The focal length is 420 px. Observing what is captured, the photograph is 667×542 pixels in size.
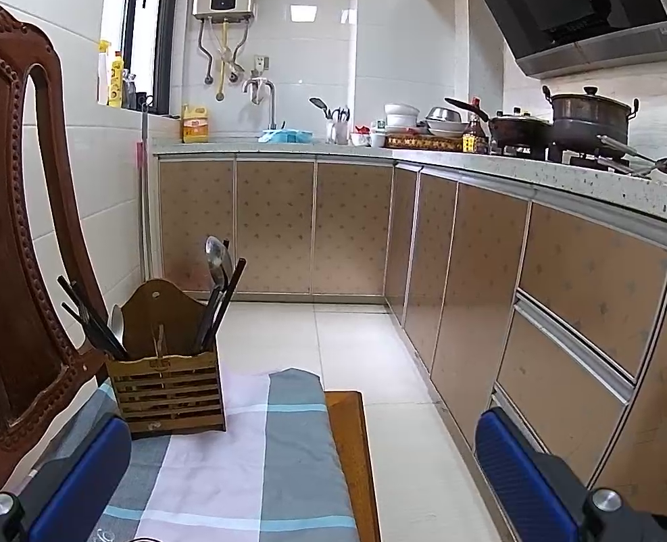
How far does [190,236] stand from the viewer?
1.972 metres

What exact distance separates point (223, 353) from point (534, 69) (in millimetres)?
1731

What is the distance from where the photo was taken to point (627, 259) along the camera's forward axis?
51.4cm

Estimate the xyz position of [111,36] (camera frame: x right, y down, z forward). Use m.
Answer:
(-0.929, -1.032, 1.404)

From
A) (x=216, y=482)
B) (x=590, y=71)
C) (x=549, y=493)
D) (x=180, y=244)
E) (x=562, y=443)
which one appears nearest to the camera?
(x=549, y=493)

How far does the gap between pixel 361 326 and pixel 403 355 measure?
310 mm

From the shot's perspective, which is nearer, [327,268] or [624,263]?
[624,263]

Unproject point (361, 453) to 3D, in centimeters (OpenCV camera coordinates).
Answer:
(3.9, 23.3, 49.9)

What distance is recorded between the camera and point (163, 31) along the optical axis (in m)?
1.987

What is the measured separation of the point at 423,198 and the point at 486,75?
0.901 metres

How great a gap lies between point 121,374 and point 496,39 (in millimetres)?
2178

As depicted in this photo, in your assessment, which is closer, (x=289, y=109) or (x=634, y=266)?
(x=634, y=266)

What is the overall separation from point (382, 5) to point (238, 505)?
2.274 meters

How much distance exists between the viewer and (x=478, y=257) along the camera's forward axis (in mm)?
1055

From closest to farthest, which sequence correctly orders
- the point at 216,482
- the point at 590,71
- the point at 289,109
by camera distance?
the point at 216,482
the point at 590,71
the point at 289,109

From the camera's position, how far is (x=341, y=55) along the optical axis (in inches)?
86.15

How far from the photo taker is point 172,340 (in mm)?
519

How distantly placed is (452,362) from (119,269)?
121.3cm

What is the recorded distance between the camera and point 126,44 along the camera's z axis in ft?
5.106

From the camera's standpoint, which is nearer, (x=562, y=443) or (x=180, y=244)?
(x=562, y=443)

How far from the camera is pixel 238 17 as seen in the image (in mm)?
2063

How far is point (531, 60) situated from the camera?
141.7 centimetres

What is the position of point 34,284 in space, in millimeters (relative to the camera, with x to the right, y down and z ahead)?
(-368, 11, 421)
